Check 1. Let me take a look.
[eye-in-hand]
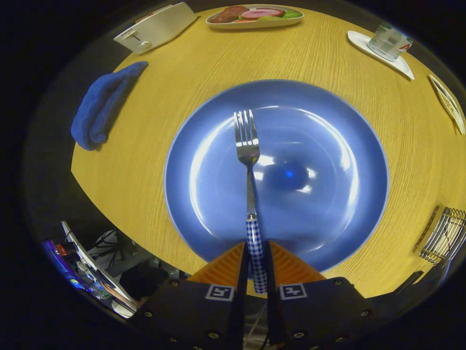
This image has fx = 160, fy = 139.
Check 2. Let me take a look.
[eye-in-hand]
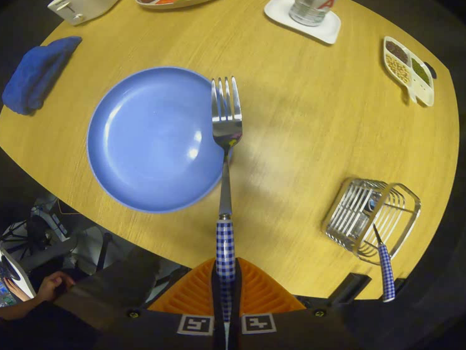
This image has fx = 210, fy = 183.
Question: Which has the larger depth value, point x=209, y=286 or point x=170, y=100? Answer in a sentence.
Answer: Depth comparison of point x=209, y=286 and point x=170, y=100: the farther is point x=170, y=100.

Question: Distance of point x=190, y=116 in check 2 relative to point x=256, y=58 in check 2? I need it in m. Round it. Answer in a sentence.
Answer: A straight line from point x=256, y=58 in check 2 to point x=190, y=116 in check 2 would be 0.15m long.

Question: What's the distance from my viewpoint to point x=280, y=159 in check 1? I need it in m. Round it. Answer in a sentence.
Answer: Relative to the camera, point x=280, y=159 in check 1 sits at a depth of 0.13m.

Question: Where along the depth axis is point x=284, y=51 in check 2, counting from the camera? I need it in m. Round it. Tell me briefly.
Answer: Point x=284, y=51 in check 2 lies at roughly 0.26m from the camera.

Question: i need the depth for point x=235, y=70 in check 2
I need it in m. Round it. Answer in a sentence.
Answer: Relative to the camera, point x=235, y=70 in check 2 sits at a depth of 0.26m.

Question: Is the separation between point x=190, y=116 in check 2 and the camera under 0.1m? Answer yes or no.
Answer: No

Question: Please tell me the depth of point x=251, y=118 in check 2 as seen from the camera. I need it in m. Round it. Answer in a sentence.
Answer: The estimated depth of point x=251, y=118 in check 2 from the camera is 0.27m.

